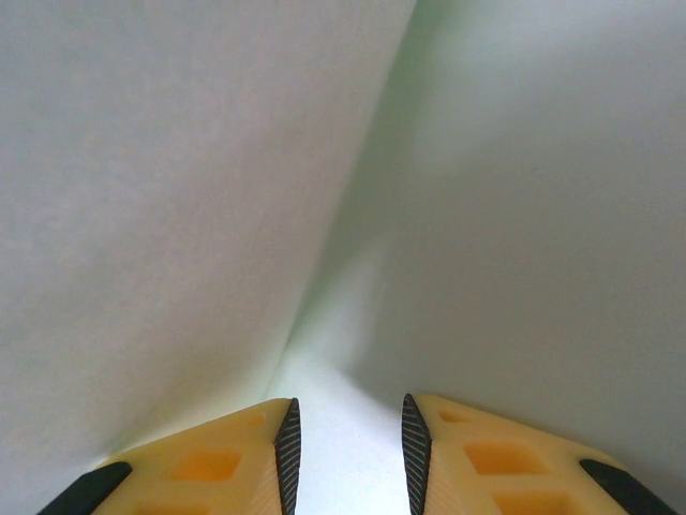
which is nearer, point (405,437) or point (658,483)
point (658,483)
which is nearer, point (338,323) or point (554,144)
point (554,144)
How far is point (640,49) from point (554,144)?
1.6 centimeters
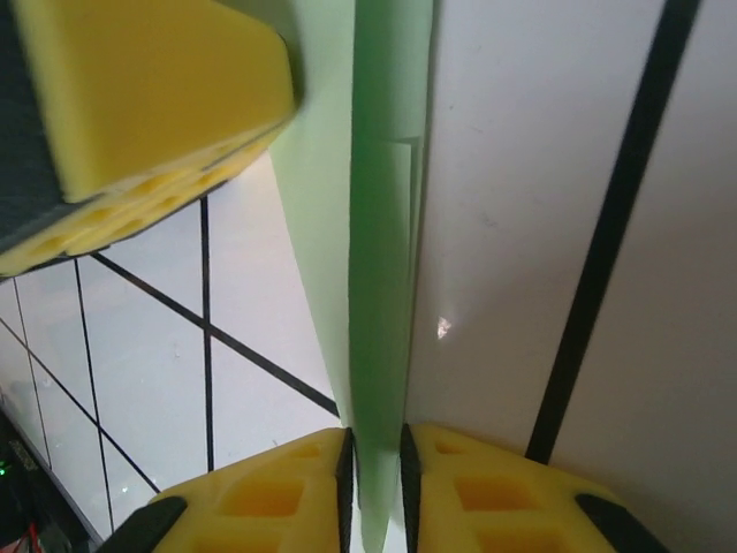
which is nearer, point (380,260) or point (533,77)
point (533,77)
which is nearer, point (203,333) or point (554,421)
point (554,421)
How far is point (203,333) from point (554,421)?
10.7 centimeters
